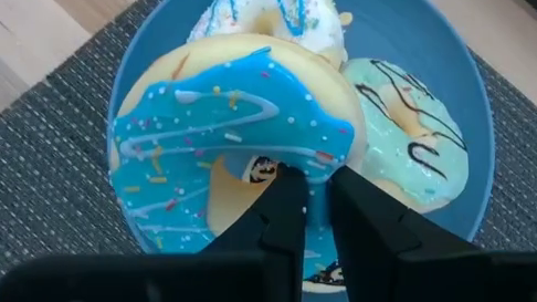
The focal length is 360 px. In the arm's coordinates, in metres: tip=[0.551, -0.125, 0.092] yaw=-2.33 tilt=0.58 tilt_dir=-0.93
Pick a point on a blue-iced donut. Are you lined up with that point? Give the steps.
Blue-iced donut: pixel (225, 135)
Spot straight below the gripper: (282, 184)
Gap right in the image ≈ -0.028 m
Gap up in the image ≈ 0.011 m
Image right, in the arm's axes = (cos(yaw), sin(yaw)) = (cos(-2.33), sin(-2.33)) = (-0.688, -0.725)
Image up, in the arm's axes = (-sin(yaw), cos(yaw)) = (0.725, -0.688)
Move = gap right × image right + gap up × image up = -0.028 × (-0.688, -0.725) + 0.011 × (0.725, -0.688) = (0.027, 0.013) m
Goal = tip + move = (0.551, -0.125) + (0.027, 0.013) = (0.578, -0.112) m
Distance to move = √(0.027² + 0.013²) = 0.030 m
Lined up (within 0.02 m)? 0.030 ≥ 0.02, so no
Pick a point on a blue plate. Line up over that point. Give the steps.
Blue plate: pixel (457, 103)
Spot straight below the gripper: (282, 184)
Gap right in the image ≈ 0.099 m
Gap up in the image ≈ 0.044 m
Image right, in the arm's axes = (cos(yaw), sin(yaw)) = (cos(-2.33), sin(-2.33)) = (-0.688, -0.725)
Image up, in the arm's axes = (-sin(yaw), cos(yaw)) = (0.725, -0.688)
Move = gap right × image right + gap up × image up = 0.099 × (-0.688, -0.725) + 0.044 × (0.725, -0.688) = (-0.036, -0.102) m
Goal = tip + move = (0.551, -0.125) + (-0.036, -0.102) = (0.515, -0.227) m
Distance to move = √((-0.036)² + (-0.102)²) = 0.108 m
Lined up to begin with (within 0.02 m)? 0.108 ≥ 0.02, so no
